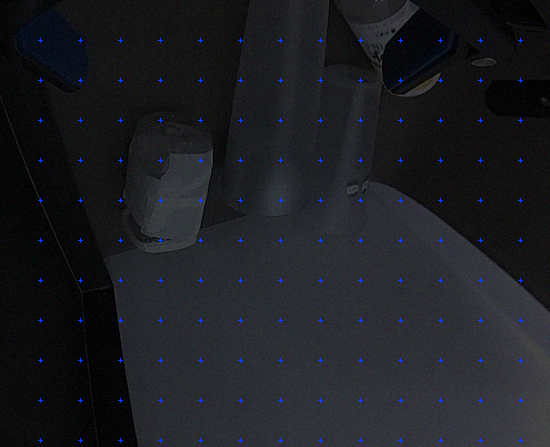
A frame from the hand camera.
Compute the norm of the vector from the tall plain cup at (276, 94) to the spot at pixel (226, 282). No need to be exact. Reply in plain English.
Roughly 217 millimetres in a straight line.
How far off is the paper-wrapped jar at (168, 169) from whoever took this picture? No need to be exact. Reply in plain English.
325 millimetres.
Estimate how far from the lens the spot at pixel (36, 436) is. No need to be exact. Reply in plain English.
Somewhere near 221 millimetres.
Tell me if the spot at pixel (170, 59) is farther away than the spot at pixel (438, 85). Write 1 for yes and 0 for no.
0
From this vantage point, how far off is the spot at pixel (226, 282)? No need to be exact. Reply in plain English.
Approximately 471 millimetres.
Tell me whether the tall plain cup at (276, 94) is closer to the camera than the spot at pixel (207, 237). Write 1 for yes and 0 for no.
1
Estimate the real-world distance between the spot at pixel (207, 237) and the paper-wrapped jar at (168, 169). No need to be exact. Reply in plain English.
Roughly 189 millimetres in a straight line.
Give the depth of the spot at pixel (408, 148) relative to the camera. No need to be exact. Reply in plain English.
502 millimetres or so.
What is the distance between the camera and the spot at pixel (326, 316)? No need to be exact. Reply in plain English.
Estimated at 457 millimetres.
